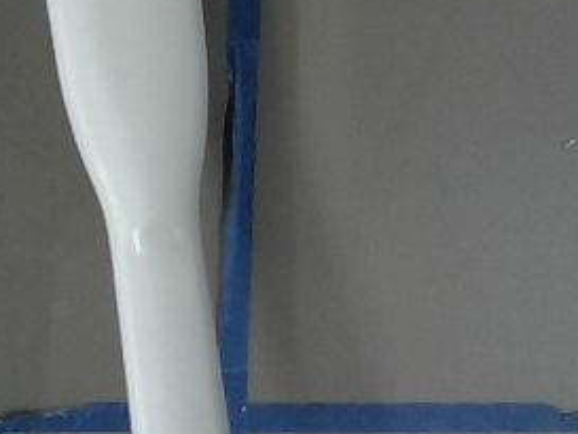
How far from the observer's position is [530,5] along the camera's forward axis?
1.024 feet

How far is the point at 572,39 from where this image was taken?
12.47 inches

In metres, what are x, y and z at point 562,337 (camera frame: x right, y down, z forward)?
(0.088, 0.039, 0.335)

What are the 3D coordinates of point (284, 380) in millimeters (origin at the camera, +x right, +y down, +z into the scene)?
(-2, 51, 318)

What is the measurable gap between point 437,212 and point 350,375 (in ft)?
0.193

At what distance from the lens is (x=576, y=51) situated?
0.318 metres

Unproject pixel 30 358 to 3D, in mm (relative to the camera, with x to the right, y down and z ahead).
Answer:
(-80, 44, 302)

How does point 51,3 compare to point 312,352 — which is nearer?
point 51,3

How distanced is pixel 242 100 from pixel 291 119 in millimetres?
16

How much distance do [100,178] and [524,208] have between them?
147 millimetres

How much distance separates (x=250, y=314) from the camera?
12.29 inches

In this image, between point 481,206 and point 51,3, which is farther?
point 481,206

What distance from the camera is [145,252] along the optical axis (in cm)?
24.2

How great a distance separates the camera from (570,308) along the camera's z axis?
33.4 cm

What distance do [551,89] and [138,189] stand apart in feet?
0.480

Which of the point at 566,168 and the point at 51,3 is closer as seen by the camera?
the point at 51,3

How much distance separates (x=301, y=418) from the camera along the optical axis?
1.056 feet

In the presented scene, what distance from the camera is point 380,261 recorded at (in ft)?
1.042

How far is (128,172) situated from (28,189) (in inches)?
2.55

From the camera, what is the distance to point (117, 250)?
24.4cm

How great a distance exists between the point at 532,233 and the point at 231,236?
9.7cm
